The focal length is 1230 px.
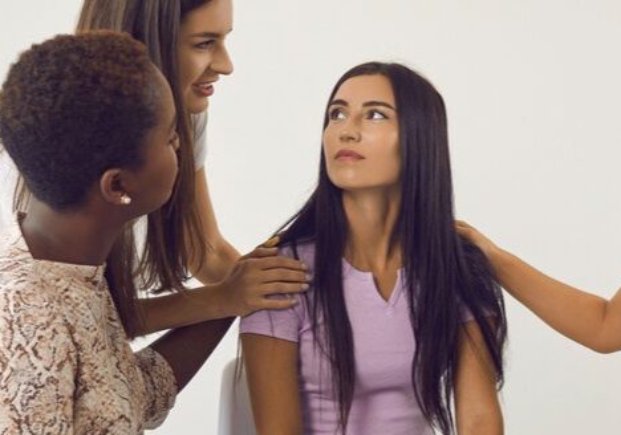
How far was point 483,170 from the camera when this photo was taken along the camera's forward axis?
3337mm

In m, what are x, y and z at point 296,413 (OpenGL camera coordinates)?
(-0.02, -0.30, -1.86)

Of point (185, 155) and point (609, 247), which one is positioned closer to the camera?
point (185, 155)

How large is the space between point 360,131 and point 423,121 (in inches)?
4.1

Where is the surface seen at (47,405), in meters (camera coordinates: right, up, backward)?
(-0.26, -0.18, -1.23)

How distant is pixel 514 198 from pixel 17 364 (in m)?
2.29

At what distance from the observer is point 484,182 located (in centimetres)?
334

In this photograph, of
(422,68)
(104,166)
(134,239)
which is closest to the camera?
(104,166)

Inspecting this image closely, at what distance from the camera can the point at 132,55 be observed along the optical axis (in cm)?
137

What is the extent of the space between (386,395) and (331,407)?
9 cm

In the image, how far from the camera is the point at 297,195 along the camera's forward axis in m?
3.34

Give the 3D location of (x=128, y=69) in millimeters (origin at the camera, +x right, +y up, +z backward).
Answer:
(-194, 158, -1351)

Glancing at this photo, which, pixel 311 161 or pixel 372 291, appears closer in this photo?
pixel 372 291

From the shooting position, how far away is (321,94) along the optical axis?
10.9ft

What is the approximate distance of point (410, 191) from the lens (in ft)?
6.52

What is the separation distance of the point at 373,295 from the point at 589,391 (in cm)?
162

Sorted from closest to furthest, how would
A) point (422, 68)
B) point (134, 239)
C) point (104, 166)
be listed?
point (104, 166)
point (134, 239)
point (422, 68)

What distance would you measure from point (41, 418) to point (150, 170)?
309mm

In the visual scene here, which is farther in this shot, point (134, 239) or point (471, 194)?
point (471, 194)

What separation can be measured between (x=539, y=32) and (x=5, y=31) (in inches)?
55.4

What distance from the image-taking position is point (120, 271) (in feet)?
5.33

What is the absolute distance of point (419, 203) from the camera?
78.3 inches

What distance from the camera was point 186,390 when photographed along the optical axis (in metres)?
3.34
